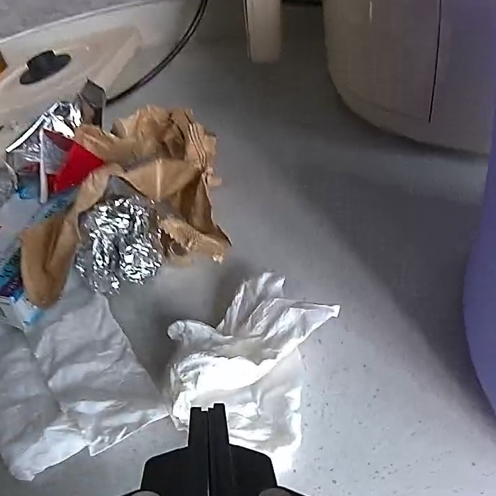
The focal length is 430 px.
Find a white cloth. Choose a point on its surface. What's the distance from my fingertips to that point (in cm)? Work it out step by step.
Where the fingertips would meet: pixel (205, 424), depth ≈ 12.9 cm
White cloth: pixel (242, 364), depth ≈ 16.2 cm
Ahead = object depth - fingertip depth = 16.2 - 12.9 = 3.3 cm
Right of the fingertips ≈ 1.4 cm
Down from the fingertips ≈ -1.4 cm
Distance = √(ahead² + right² + down²) = √(3.3² + 1.4² + (-1.4)²) = 3.8 cm
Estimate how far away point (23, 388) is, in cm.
18.3
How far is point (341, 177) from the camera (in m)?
0.232
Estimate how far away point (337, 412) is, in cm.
16.0
